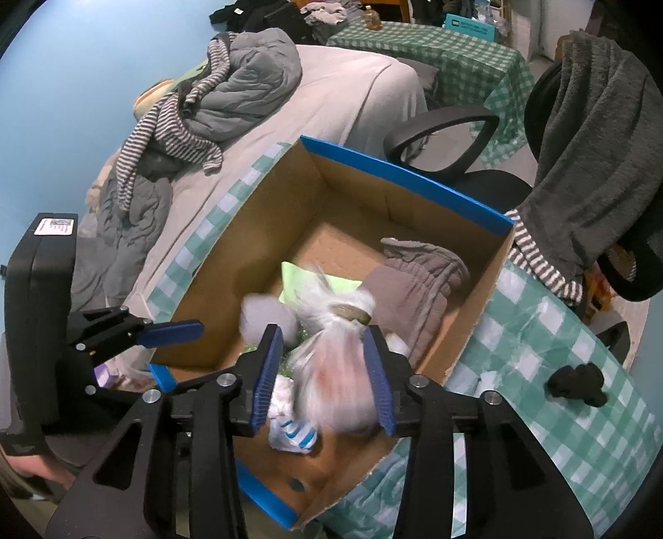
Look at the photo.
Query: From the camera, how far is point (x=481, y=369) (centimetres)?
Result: 21.4 cm
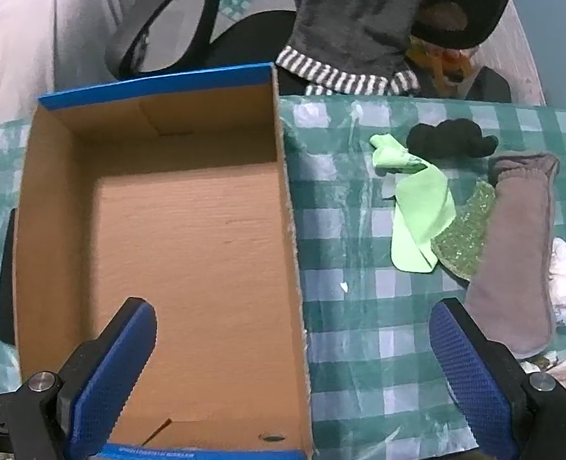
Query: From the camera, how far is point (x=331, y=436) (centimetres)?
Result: 33.4 cm
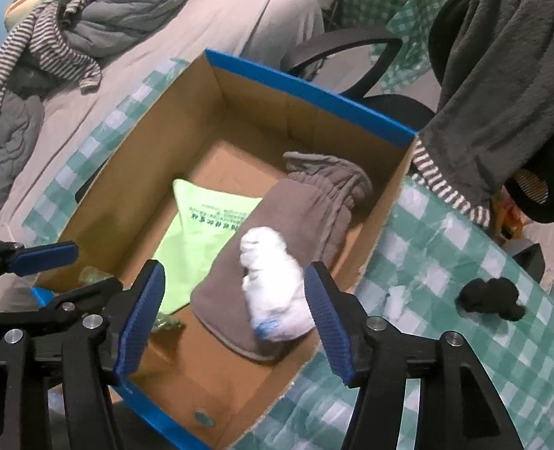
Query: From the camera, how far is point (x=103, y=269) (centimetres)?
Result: 28.1 cm
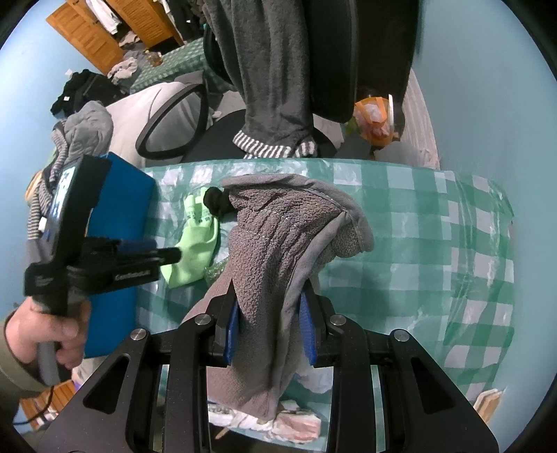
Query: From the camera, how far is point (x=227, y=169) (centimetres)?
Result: 29.8 cm
